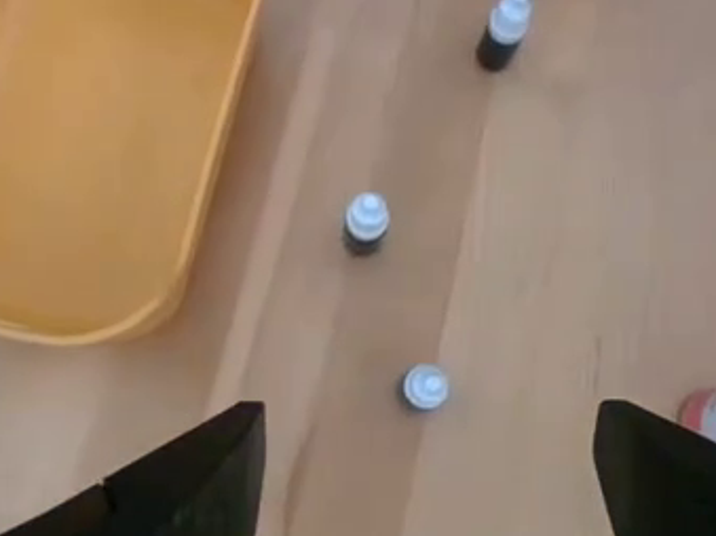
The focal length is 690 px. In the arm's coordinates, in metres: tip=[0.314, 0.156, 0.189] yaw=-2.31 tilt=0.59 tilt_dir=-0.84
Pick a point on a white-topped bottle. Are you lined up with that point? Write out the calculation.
White-topped bottle: at (366, 212)
Going straight down, the gripper lands at: (371, 460)
Error right in the picture ≈ -0.005 m
Error up in the picture ≈ 0.100 m
Picture right, in the arm's axes = (cos(yaw), sin(yaw)) = (cos(-2.31), sin(-2.31)) = (-0.674, -0.739)
Picture up, in the arm's axes = (-sin(yaw), cos(yaw)) = (0.739, -0.674)
Move = error right × picture right + error up × picture up = -0.005 × (-0.674, -0.739) + 0.100 × (0.739, -0.674) = (0.077, -0.064) m
New position = tip + move = (0.314, 0.156) + (0.077, -0.064) = (0.391, 0.092) m
Distance to move = √(0.077² + (-0.064)²) = 0.100 m
Lined up (within 0.02 m)? 0.100 ≥ 0.02, so no
